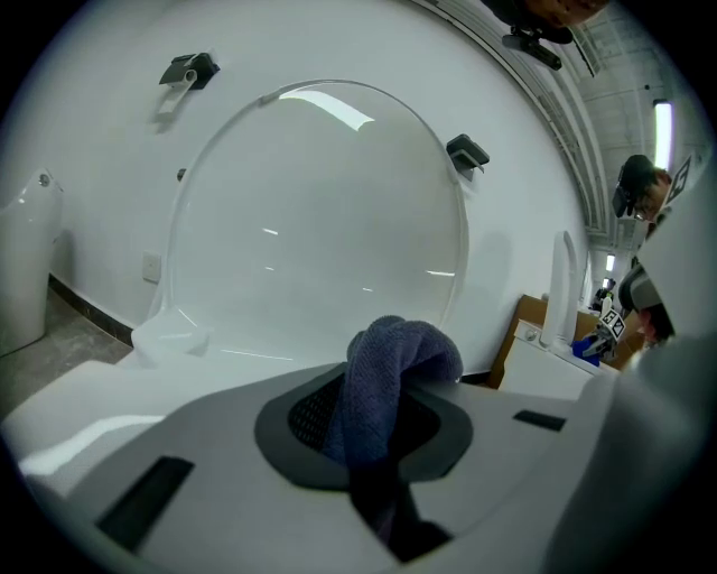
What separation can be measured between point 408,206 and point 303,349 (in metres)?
0.198

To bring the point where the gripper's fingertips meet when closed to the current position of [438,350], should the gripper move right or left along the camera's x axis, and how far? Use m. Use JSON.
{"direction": "right", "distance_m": 0.039}

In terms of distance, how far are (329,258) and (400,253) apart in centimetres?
8.0

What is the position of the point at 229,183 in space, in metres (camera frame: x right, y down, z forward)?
(-0.128, -0.098, 0.127)

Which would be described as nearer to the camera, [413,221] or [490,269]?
[413,221]

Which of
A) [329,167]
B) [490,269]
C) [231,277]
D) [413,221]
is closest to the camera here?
[231,277]

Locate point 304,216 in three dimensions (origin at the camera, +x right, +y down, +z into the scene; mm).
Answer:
(-53, -65, 154)

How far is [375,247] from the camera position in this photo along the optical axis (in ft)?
0.585

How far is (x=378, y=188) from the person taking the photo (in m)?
0.180

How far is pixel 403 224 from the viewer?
19.0 centimetres

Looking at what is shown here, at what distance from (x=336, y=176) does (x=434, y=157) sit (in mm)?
167

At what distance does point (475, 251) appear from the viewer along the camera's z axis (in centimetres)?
64.7

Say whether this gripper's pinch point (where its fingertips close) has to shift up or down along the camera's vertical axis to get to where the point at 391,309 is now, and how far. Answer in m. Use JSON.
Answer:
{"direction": "up", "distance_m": 0.024}

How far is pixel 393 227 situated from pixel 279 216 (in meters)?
0.122

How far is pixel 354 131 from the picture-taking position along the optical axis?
17.1 cm

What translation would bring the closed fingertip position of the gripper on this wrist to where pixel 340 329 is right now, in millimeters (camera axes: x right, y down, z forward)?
(-27, -8, 56)

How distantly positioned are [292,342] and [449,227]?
240 millimetres

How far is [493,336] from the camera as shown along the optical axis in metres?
0.817

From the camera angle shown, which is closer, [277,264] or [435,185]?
[277,264]

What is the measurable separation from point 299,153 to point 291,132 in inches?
1.26

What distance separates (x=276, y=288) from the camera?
0.479 ft

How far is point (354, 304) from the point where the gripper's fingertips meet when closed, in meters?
0.071

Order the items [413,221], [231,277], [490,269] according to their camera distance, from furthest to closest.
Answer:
[490,269], [413,221], [231,277]

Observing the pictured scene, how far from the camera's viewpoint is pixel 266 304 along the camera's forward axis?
14.3 centimetres

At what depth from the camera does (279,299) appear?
147 mm

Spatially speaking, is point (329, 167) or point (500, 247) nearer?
point (329, 167)

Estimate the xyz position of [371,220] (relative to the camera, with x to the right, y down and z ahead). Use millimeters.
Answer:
(13, -69, 177)
